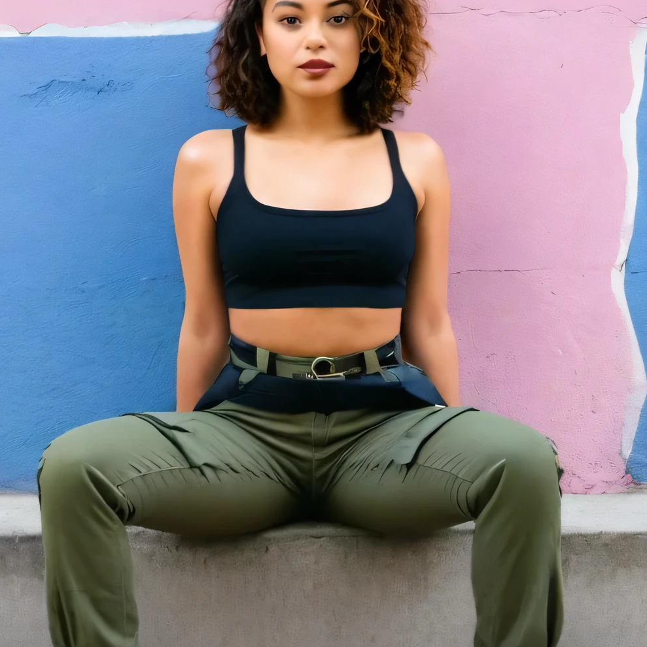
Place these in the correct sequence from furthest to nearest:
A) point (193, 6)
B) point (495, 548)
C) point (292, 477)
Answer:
point (193, 6) → point (292, 477) → point (495, 548)

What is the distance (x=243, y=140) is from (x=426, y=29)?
58 centimetres

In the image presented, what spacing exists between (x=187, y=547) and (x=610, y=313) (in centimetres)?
116

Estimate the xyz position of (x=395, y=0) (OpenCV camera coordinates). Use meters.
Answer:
(0.15, -0.67, 2.14)

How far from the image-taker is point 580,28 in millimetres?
2448

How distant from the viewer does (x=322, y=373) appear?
1.99 metres

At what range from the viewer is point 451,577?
2016 mm

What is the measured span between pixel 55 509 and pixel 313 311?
65 centimetres

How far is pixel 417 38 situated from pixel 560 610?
1.23 meters

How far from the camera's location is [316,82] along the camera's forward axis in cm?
208

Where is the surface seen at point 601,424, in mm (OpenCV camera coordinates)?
(672, 245, 2447)

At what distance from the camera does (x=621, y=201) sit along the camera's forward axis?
2.45 m

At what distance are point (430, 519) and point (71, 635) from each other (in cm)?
67

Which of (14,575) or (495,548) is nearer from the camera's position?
(495,548)

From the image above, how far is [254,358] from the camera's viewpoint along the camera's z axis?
6.66ft

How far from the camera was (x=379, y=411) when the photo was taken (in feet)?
6.53

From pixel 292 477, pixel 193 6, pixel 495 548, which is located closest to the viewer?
pixel 495 548

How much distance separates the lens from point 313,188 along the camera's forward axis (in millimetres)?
2072

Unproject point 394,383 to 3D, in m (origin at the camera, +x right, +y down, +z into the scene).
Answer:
(0.14, 0.12, 1.97)

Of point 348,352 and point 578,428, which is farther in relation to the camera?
point 578,428

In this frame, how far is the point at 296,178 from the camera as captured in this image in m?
2.10

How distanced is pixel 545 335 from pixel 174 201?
95 centimetres
